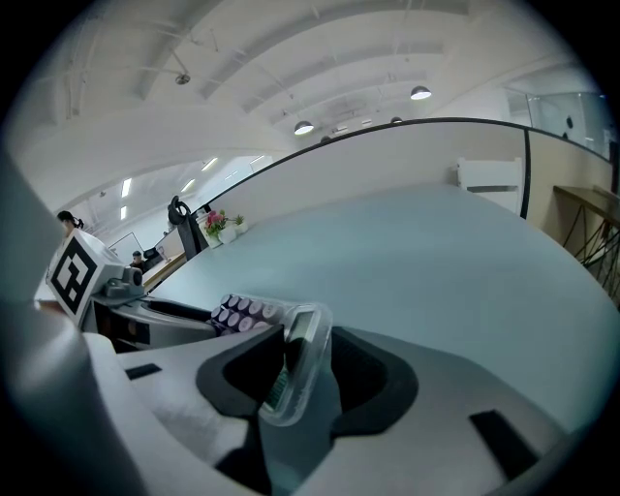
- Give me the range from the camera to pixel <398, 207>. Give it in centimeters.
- Roughly 35.5 centimeters from the viewpoint.
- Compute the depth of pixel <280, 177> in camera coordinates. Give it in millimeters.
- The camera is 619 millimeters from pixel <280, 177>.
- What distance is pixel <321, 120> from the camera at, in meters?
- 4.432 meters or so.
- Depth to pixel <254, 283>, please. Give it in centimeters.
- Pixel <254, 283> sits about 28.1 centimeters away.
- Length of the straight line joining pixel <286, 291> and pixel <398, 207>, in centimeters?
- Estimated: 35.8 centimeters.
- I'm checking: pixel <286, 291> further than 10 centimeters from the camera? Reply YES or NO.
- YES.
